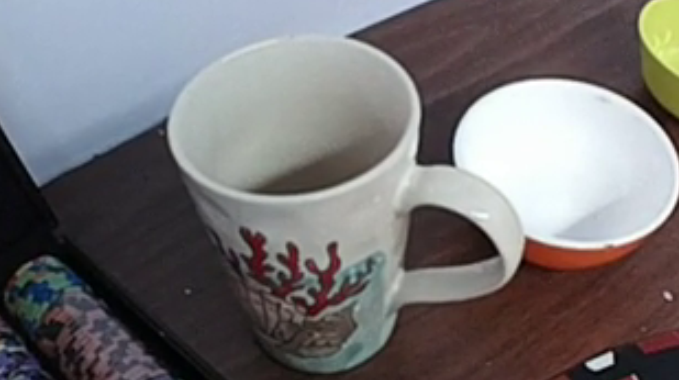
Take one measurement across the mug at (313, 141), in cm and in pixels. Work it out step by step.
Real size ~ 12.7 cm
Endpoints: (261, 44), (402, 305)
Apparent size = sqrt((402 - 261)**2 + (305 - 44)**2) = 297 px
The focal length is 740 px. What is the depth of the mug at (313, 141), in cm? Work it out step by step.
Distance = focal length * real size / apparent size = 740 * 12.7 / 297 = 31.6 cm
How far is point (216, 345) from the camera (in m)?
0.368
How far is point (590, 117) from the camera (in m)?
0.390
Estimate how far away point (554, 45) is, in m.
0.500
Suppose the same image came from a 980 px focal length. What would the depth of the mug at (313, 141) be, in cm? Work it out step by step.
Distance = focal length * real size / apparent size = 980 * 12.7 / 297 = 41.9 cm
